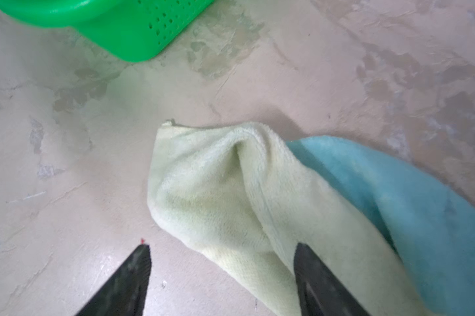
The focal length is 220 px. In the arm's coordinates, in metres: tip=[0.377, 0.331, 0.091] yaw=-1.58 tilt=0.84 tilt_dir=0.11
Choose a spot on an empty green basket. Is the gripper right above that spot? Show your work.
Empty green basket: at (74, 5)
Going straight down, the gripper lands at: (231, 247)
Gap right in the picture ≈ -0.075 m
Gap up in the picture ≈ 0.117 m
Picture right, in the arm's axes = (cos(yaw), sin(yaw)) = (cos(-1.58), sin(-1.58)) = (-0.009, -1.000)
Picture up, in the arm's axes = (-sin(yaw), cos(yaw)) = (1.000, -0.009)
Move = gap right × picture right + gap up × picture up = -0.075 × (-0.009, -1.000) + 0.117 × (1.000, -0.009) = (0.118, 0.074) m
New position = tip + move = (0.377, 0.331) + (0.118, 0.074) = (0.495, 0.405) m
Distance to move = √(0.118² + 0.074²) = 0.139 m
Lined up (within 0.02 m)? 0.139 ≥ 0.02, so no
